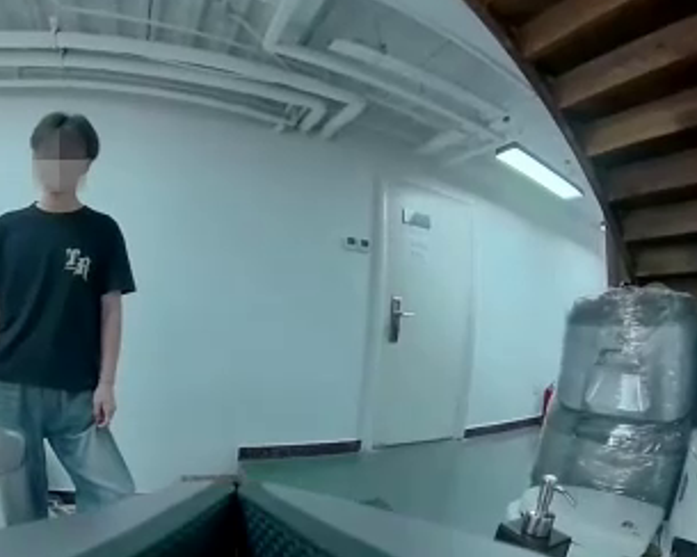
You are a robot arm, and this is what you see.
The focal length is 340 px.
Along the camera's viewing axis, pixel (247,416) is 195 cm out.
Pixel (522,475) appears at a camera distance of 216 cm.
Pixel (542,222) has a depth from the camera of 384 cm.
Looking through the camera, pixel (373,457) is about 229 cm away.
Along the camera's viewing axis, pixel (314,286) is 228 cm out.
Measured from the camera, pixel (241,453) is 190 cm away.
